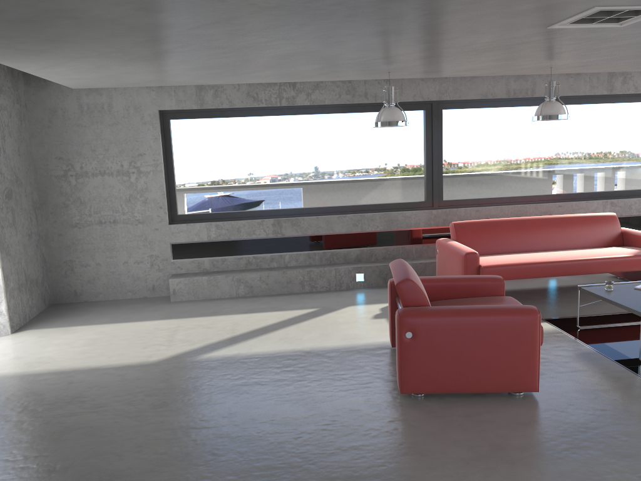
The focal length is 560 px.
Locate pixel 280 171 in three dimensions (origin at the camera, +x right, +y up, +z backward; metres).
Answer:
(-0.54, 0.94, -7.59)

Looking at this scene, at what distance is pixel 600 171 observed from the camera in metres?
8.11

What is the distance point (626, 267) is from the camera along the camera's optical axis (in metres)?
6.37

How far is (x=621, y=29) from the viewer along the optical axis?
407 cm

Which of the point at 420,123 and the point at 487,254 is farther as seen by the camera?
the point at 420,123

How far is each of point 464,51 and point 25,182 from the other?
17.5 feet

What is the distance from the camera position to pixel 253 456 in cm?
346

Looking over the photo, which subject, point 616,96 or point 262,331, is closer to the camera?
point 262,331

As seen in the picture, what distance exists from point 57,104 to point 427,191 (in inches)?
196

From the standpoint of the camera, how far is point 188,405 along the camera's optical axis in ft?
13.8

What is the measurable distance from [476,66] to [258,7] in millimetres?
3371

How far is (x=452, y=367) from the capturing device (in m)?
4.08

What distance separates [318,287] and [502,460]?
4.32 metres

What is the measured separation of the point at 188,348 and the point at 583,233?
16.7ft

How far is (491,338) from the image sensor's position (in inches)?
158

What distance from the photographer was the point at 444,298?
197 inches

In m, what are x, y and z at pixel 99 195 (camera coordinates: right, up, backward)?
(-2.88, 0.58, -7.23)

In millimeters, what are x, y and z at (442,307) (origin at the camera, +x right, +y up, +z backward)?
(904, -495, -4123)

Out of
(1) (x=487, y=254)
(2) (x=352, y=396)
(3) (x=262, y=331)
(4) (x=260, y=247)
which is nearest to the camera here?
(2) (x=352, y=396)

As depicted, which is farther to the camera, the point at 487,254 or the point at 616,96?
the point at 616,96

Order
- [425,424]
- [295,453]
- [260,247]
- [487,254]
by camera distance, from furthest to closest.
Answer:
[260,247] → [487,254] → [425,424] → [295,453]

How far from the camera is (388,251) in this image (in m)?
7.78

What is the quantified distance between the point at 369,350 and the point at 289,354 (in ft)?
2.46
